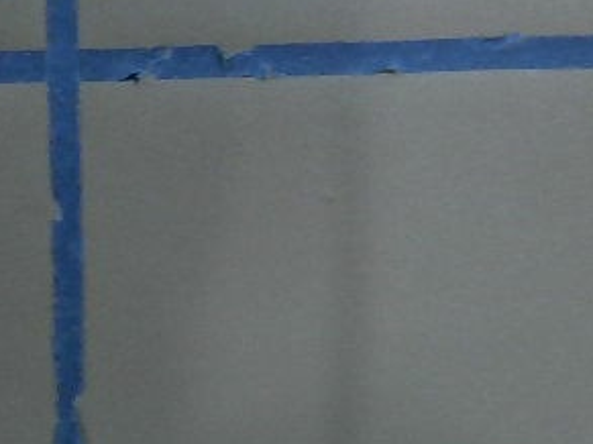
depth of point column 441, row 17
288 mm

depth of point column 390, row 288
284 mm

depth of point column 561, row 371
285 mm

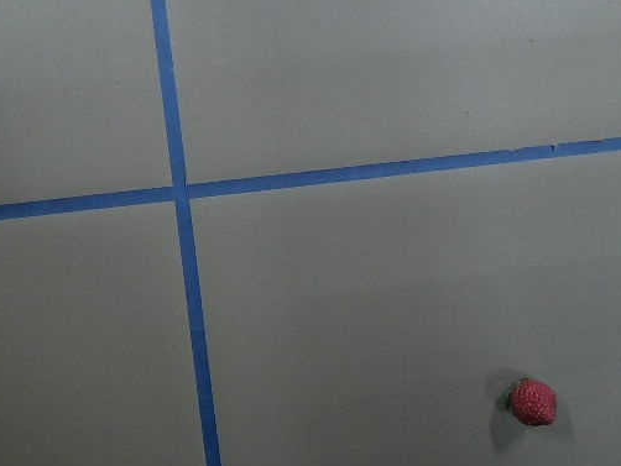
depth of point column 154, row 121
396 mm

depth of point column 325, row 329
404 mm

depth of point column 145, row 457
400 mm

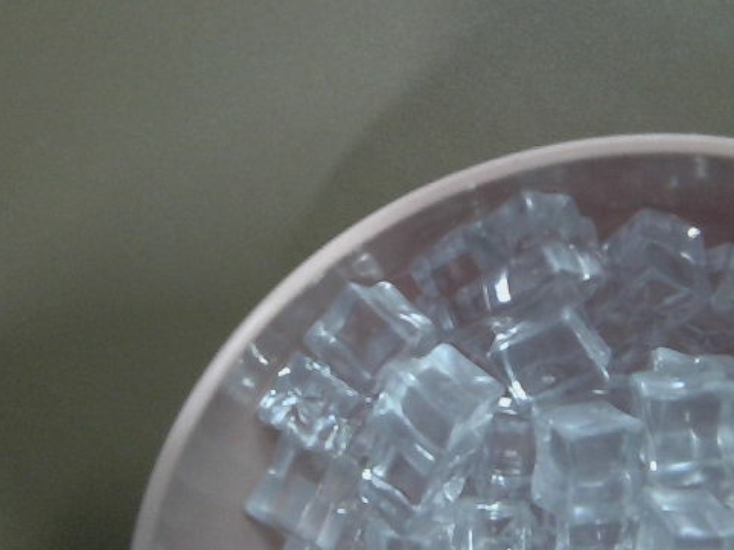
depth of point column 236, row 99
221 mm

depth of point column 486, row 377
176 mm

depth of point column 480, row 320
172 mm

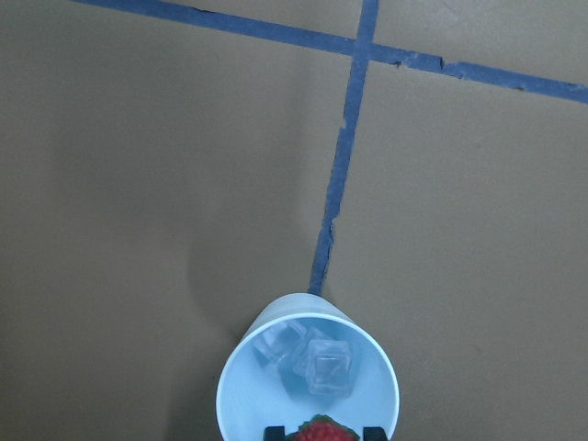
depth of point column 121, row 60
248 mm

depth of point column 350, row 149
255 mm

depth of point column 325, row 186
256 mm

